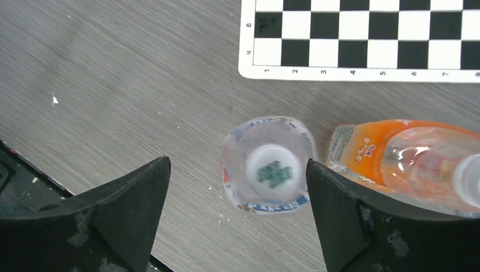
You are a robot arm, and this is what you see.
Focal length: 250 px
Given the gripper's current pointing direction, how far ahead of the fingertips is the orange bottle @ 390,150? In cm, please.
2.0
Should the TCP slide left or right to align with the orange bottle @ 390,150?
right
